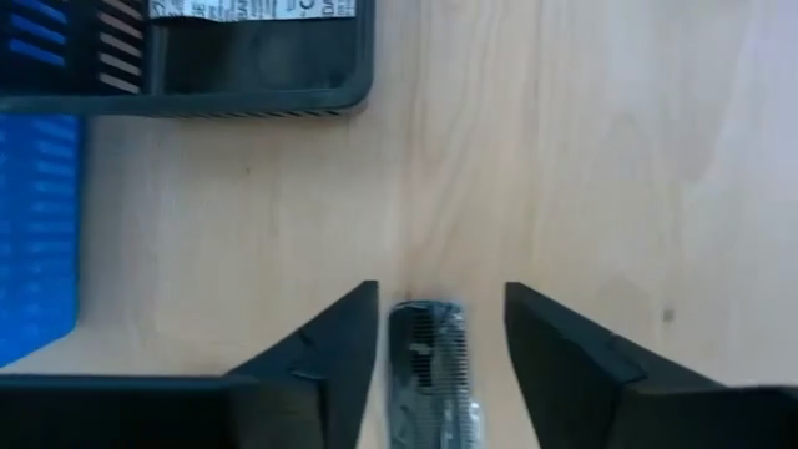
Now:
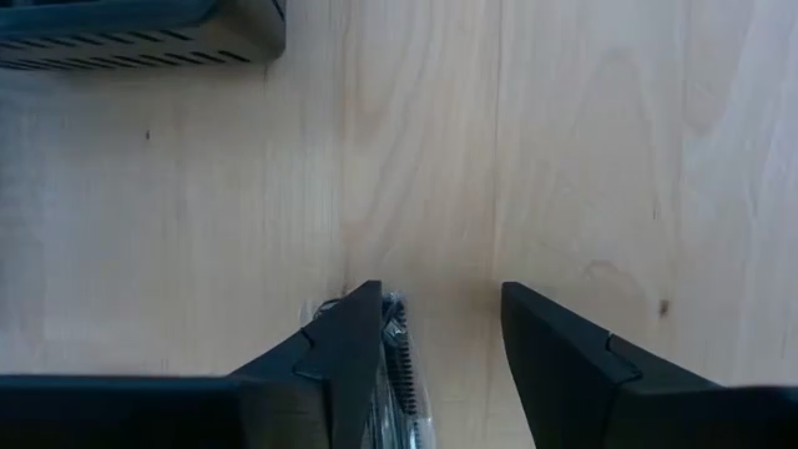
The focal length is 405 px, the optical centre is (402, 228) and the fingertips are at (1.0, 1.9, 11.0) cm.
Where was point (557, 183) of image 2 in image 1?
[580, 214]
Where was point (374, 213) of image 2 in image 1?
[434, 235]
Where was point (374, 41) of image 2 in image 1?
[437, 101]
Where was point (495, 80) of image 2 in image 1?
[531, 134]
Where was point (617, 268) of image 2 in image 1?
[629, 280]
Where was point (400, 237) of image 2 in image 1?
[455, 253]
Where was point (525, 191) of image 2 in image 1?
[555, 219]
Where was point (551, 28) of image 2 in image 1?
[575, 95]
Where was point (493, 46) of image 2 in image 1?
[530, 108]
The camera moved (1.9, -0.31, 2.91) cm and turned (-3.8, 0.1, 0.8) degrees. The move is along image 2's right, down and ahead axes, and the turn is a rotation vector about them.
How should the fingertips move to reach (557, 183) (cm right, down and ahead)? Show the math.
Match in image 1: (580, 214)
Lens distortion: small
Corrected for the turn = (580, 214) rotated by (3.8, -0.1, -0.8) degrees = (580, 185)
Parallax in x = 580 - 557 = 23 px
Pixels from centre = 580 - 402 = 178 px
Depth = (focal length * move right - pixels from centre * move ahead) / parallax = (405 * 1.9 - 178 * 2.91) / 23 = (769.5 - 517.98) / 23 = 251.52 / 23 = 10.9 cm
Right of the camera = (x - centre x) * depth / focal length = (557 - 402) * 10.9 / 405 = 4.2 cm
Down from the camera = (y - centre y) * depth / focal length = (183 - 228) * 10.9 / 405 = -1.2 cm
From the fingertips = (right, down, depth) - fingertips = (4.2, -1.2, 10.9) - (1.0, 1.9, 11.0) = (3.2, -3.1, -0.1) cm
Between the fingers? no
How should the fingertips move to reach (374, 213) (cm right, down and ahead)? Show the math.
Match in image 1: (434, 235)
Lens distortion: small
Corrected for the turn = (434, 235) rotated by (3.8, -0.1, -0.8) degrees = (433, 208)
Parallax in x = 433 - 374 = 59 px
Pixels from centre = 433 - 402 = 31 px
Depth = (focal length * move right - pixels from centre * move ahead) / parallax = (405 * 1.9 - 31 * 2.91) / 59 = (769.5 - 90.21) / 59 = 679.29 / 59 = 11.5 cm
Right of the camera = (x - centre x) * depth / focal length = (374 - 402) * 11.5 / 405 = -0.8 cm
Down from the camera = (y - centre y) * depth / focal length = (213 - 228) * 11.5 / 405 = -0.4 cm
From the fingertips = (right, down, depth) - fingertips = (-0.8, -0.4, 11.5) - (1.0, 1.9, 11.0) = (-1.8, -2.3, 0.5) cm
Between the fingers? no
